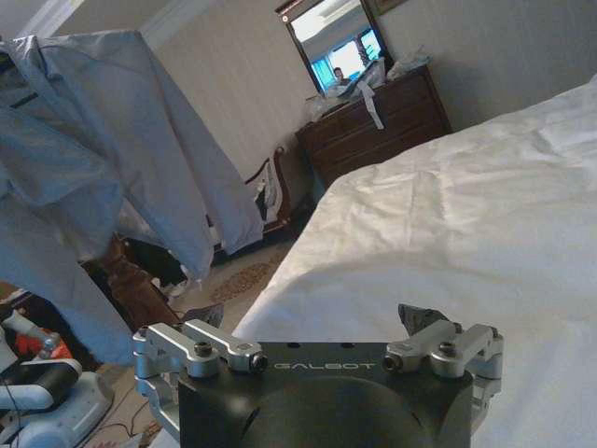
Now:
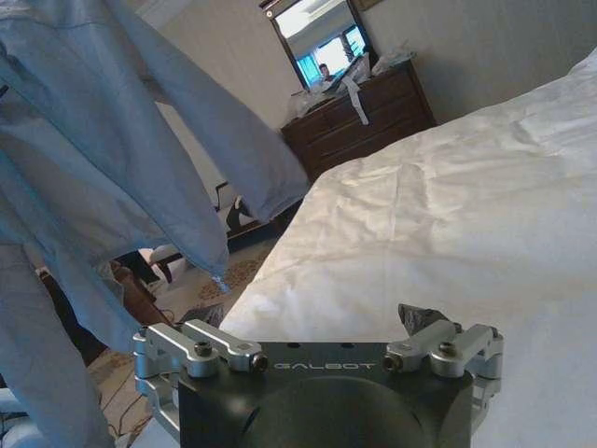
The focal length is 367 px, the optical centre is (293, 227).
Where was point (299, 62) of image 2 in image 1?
[314, 65]
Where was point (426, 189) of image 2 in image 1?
[442, 198]
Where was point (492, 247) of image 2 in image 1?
[511, 262]
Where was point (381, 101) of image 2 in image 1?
[396, 106]
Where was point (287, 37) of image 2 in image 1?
[302, 41]
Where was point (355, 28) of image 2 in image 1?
[371, 31]
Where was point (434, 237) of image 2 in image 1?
[450, 249]
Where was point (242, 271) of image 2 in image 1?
[255, 274]
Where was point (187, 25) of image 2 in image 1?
[204, 30]
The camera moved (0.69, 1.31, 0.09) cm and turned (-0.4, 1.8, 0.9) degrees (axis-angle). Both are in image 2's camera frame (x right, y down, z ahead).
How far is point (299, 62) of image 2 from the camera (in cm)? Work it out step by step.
Same point in image 1: (314, 65)
Lens distortion: small
Without the rotation = (314, 65) rotated by (0.4, -1.8, -0.9) degrees = (300, 62)
Shift in x = 300 - 299 = 1 px, too small to triangulate
Depth by eye: about 336.0 cm
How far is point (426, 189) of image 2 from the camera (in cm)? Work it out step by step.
Same point in image 1: (442, 198)
Lens distortion: small
Without the rotation = (442, 198) rotated by (0.4, -1.8, -0.9) degrees = (428, 194)
Shift in y = 194 - 189 = 5 px, too small to triangulate
Depth by eye: about 95.0 cm
